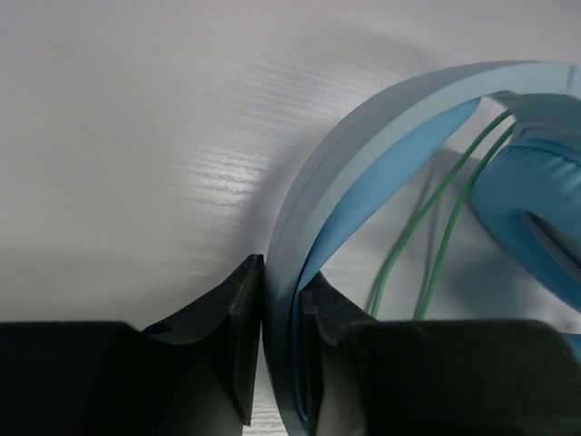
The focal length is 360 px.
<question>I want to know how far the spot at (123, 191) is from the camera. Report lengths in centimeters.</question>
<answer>14.3 cm.</answer>
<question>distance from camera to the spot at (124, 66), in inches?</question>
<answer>5.7 in.</answer>
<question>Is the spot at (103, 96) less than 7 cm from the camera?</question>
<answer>No.</answer>
